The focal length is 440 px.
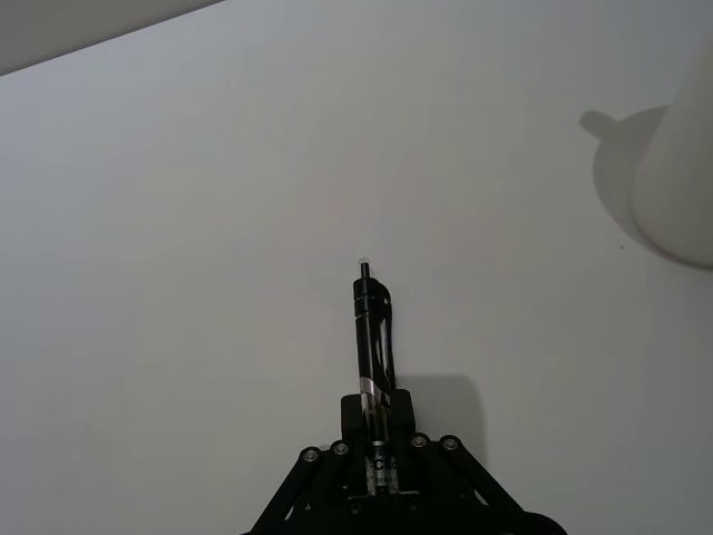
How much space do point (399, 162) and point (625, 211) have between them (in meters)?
0.112

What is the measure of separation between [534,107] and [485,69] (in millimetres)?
37

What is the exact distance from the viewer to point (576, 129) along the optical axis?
228mm

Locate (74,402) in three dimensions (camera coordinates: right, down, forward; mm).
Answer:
(-126, 63, 193)

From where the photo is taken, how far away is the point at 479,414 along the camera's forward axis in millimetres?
177

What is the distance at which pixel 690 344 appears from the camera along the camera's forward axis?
7.23 inches

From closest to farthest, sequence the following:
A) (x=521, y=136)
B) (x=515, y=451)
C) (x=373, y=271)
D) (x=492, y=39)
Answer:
(x=515, y=451) → (x=373, y=271) → (x=521, y=136) → (x=492, y=39)

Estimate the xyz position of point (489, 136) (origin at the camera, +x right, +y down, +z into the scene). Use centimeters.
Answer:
(6.9, -6.5, 23.0)

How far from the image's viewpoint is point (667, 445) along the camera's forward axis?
0.169 metres

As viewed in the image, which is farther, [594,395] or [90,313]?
[90,313]

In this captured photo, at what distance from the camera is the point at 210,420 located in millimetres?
185

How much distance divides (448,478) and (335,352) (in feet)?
0.237

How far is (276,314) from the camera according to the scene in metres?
0.201

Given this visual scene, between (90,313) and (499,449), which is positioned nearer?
(499,449)

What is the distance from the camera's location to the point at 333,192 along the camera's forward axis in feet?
0.736

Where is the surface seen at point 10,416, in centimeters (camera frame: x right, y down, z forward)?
(-15.4, 6.9, 19.3)

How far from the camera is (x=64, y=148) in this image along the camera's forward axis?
0.817 feet

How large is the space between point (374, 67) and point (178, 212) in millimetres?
138

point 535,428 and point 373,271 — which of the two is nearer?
point 535,428

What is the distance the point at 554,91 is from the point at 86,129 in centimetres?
26.7

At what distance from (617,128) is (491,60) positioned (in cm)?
7.8

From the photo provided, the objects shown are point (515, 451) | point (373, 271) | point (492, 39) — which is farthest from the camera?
point (492, 39)

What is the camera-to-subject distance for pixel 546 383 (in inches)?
7.10
